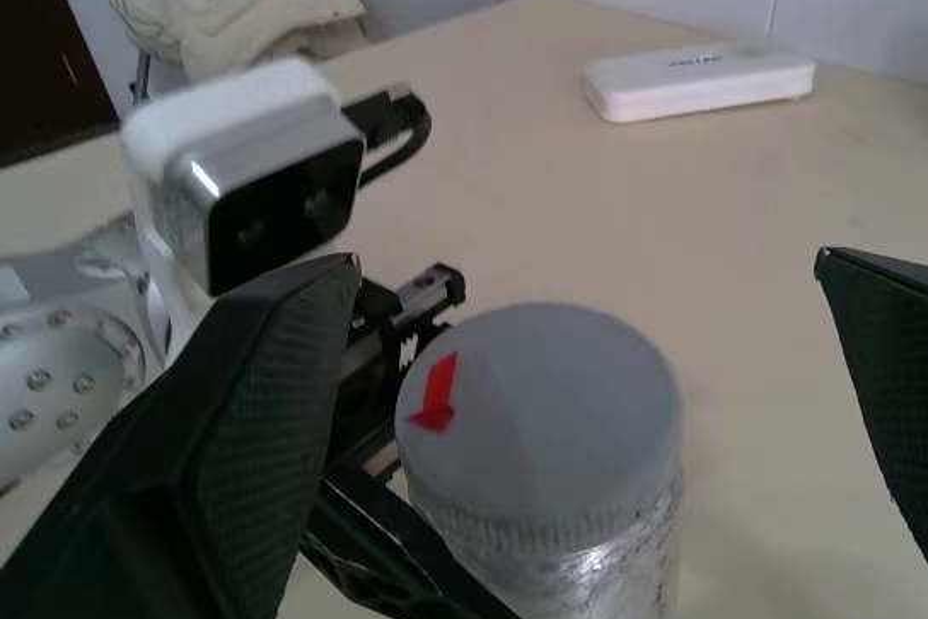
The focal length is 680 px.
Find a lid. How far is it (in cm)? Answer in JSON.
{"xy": [551, 445], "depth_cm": 13.9}
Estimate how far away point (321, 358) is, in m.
0.08
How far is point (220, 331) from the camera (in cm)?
7.0
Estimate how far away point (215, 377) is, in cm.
6.4
